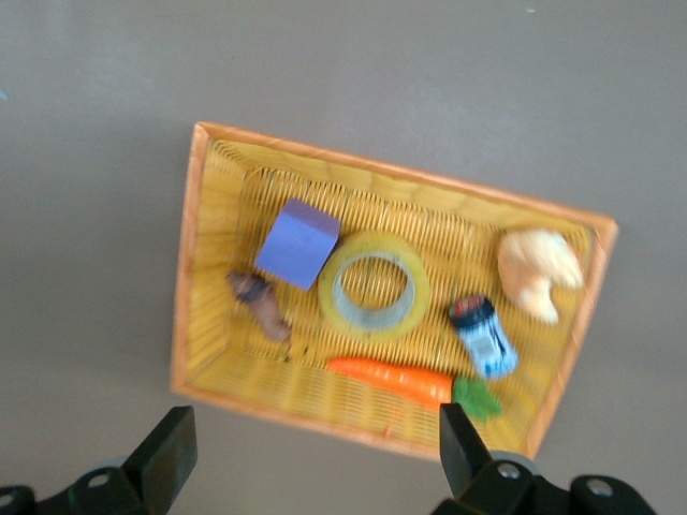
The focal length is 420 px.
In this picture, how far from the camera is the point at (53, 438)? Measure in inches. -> 21.3 inches
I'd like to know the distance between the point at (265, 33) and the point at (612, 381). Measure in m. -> 0.533 metres
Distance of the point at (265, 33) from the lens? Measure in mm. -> 406 millimetres
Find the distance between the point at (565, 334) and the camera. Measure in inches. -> 16.1 inches
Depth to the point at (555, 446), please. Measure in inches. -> 19.6 inches
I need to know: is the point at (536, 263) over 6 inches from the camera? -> yes
